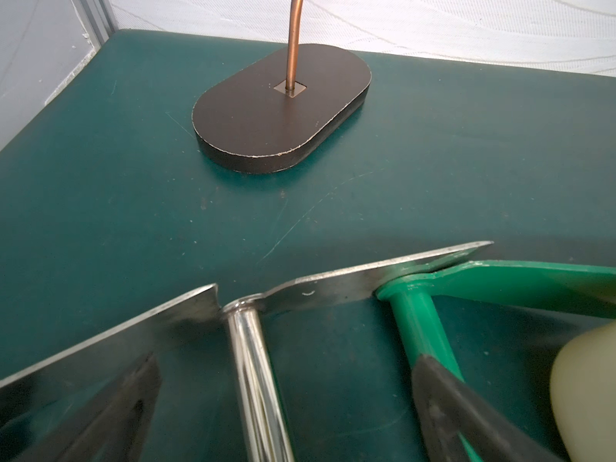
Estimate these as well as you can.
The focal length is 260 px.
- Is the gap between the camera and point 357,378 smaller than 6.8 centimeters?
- no
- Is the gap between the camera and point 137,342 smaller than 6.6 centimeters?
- no
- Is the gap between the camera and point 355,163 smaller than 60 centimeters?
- yes
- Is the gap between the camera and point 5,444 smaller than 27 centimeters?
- yes
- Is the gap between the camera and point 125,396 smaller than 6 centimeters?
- no
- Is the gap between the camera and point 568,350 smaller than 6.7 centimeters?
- no
